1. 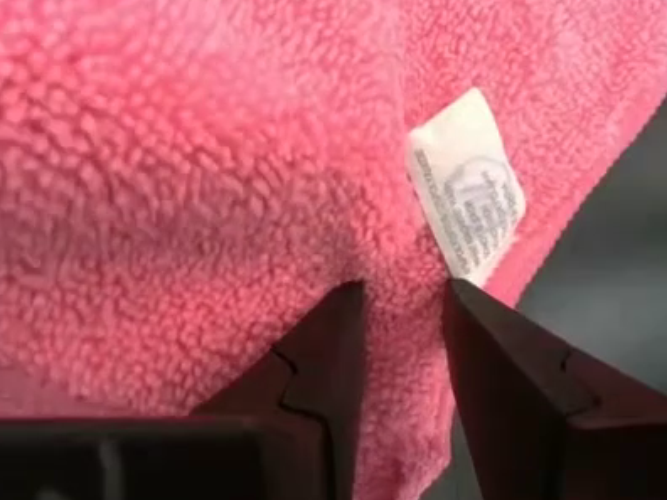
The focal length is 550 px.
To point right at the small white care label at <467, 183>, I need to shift 1 cm to the right and 2 cm up.
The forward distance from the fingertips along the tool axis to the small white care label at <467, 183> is 1 cm.
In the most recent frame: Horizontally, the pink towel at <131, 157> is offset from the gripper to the left.
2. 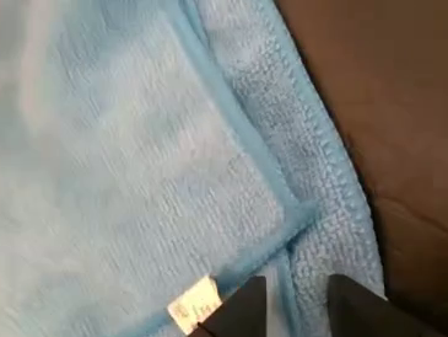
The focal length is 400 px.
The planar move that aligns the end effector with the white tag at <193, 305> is 3 cm to the left and 2 cm down.
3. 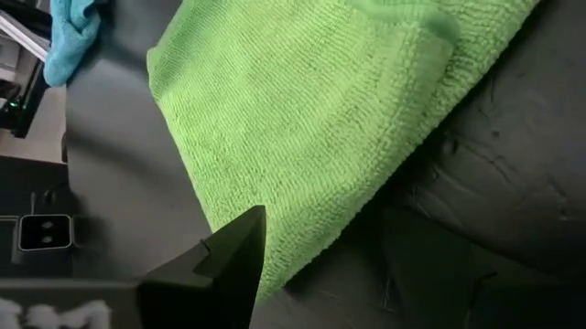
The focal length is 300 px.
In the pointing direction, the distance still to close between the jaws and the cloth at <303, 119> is 3 cm.
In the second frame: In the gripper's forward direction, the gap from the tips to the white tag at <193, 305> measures 2 cm.
